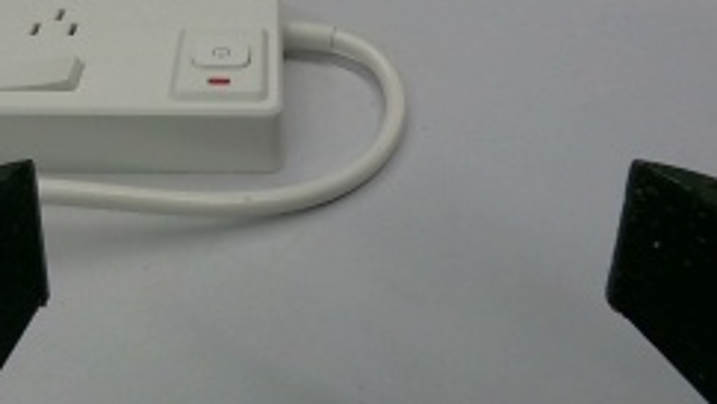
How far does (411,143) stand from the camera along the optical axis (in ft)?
0.700

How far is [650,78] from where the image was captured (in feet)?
0.820

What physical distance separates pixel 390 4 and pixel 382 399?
17.5 centimetres

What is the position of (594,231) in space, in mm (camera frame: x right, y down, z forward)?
(66, 8, 195)

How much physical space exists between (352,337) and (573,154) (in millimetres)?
101

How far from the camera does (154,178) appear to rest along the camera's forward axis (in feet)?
0.629

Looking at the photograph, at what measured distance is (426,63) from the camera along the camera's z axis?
244 millimetres

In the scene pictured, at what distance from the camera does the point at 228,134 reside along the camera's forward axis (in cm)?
18.6

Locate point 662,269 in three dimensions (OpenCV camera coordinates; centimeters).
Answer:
(4.1, 0.9, 9.5)

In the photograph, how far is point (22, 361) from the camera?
147 millimetres

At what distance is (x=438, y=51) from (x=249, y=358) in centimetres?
14.6

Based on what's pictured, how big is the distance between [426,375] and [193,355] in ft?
0.182

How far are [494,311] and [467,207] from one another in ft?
0.115

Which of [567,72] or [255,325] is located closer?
[255,325]

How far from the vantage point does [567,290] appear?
0.591 feet

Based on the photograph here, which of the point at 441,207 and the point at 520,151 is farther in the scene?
the point at 520,151

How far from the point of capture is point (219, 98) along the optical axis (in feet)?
0.599

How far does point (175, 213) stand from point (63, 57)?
6.4 cm

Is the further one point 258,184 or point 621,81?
point 621,81

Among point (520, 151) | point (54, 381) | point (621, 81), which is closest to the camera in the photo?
point (54, 381)

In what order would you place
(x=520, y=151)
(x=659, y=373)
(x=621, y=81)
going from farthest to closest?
(x=621, y=81) → (x=520, y=151) → (x=659, y=373)

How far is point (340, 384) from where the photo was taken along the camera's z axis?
0.154m

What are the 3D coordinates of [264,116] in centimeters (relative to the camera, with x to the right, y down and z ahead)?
(-2.8, -2.5, 18.3)
